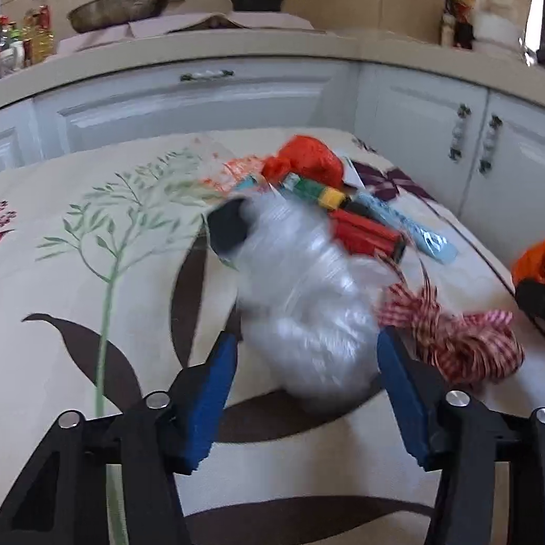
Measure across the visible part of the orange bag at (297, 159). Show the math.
Physical size ≈ 6.2 cm
Endpoints: (269, 157), (342, 163)
Apparent size = √((342 − 269)² + (163 − 157)²) = 73 px
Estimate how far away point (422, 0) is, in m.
0.760
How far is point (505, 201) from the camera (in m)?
0.529
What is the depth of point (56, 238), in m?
0.205
